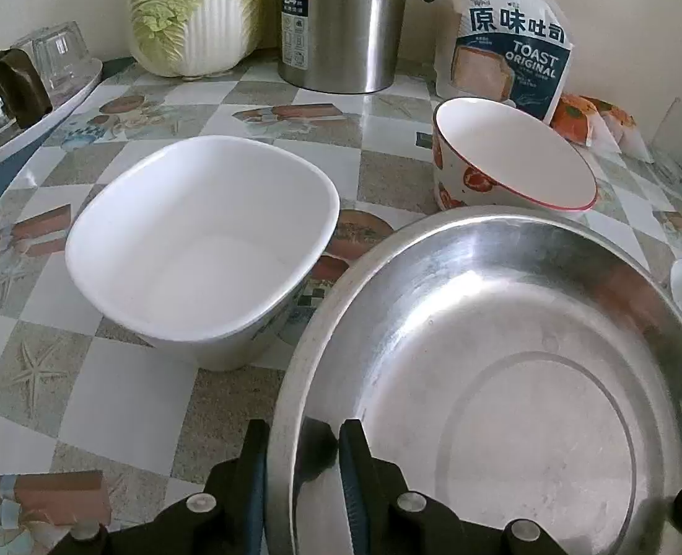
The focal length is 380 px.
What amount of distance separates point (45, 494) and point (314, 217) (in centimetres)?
18.8

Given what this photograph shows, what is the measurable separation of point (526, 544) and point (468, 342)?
0.11 m

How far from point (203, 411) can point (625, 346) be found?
8.97 inches

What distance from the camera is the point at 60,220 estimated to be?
226 millimetres

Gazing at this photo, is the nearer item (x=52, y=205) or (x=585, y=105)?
(x=52, y=205)

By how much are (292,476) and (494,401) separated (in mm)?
98

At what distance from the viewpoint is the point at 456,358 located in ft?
0.52

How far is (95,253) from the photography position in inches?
5.71

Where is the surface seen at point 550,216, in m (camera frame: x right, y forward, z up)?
(0.106, 0.171, 0.034)

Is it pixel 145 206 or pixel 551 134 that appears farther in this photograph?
pixel 551 134

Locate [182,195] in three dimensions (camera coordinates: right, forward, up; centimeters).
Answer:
(-8.5, 19.2, 4.7)

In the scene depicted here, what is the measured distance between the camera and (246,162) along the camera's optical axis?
183 millimetres

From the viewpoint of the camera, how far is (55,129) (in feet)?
1.00

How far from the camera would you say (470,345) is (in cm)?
16.2

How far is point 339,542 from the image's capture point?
106 mm

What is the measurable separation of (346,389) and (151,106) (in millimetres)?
348

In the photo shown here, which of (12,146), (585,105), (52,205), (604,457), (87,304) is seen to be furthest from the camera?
(585,105)

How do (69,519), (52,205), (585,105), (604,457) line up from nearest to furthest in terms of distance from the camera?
(69,519) → (604,457) → (52,205) → (585,105)

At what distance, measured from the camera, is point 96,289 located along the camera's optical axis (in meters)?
0.13

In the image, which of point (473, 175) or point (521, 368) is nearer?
point (521, 368)

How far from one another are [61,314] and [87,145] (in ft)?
0.64

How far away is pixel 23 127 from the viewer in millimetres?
293

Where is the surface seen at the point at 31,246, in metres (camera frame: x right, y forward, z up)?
(-0.222, 0.210, 0.032)
